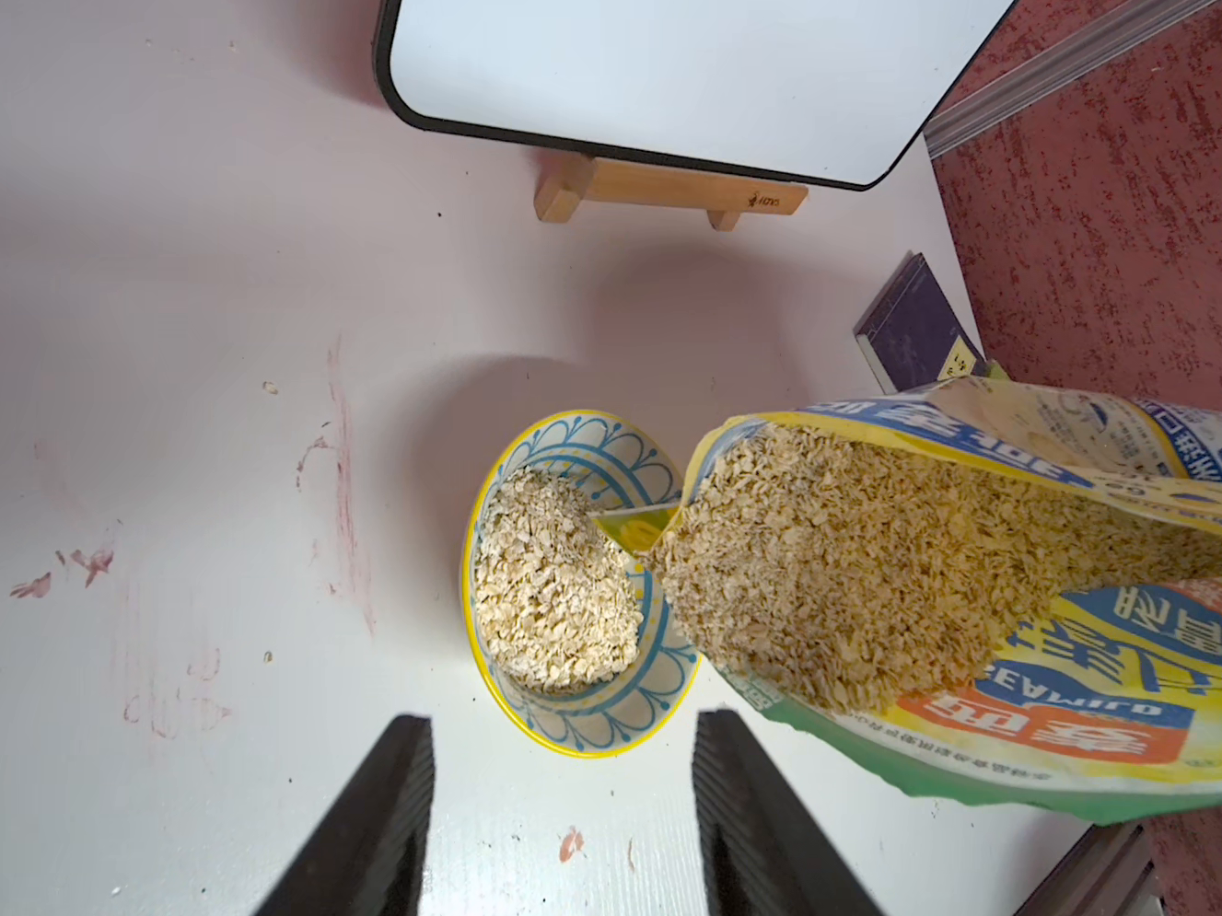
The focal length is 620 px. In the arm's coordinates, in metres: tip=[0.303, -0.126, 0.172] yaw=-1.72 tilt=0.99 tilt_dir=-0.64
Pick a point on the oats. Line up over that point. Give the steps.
Oats: at (835, 559)
Spot straight below the gripper: (293, 685)
Offset right in the image ≈ 0.122 m
Offset up in the image ≈ 0.036 m
Image right, in the arm's axes = (cos(yaw), sin(yaw)) = (cos(-1.72), sin(-1.72)) = (-0.149, -0.989)
Image up, in the arm's axes = (-sin(yaw), cos(yaw)) = (0.989, -0.149)
Move = offset right × image right + offset up × image up = 0.122 × (-0.149, -0.989) + 0.036 × (0.989, -0.149) = (0.017, -0.126) m
Target = tip + move = (0.303, -0.126) + (0.017, -0.126) = (0.320, -0.252) m
Distance to move = √(0.017² + (-0.126)²) = 0.127 m
Already lined up (within 0.02 m)? 0.127 ≥ 0.02, so no
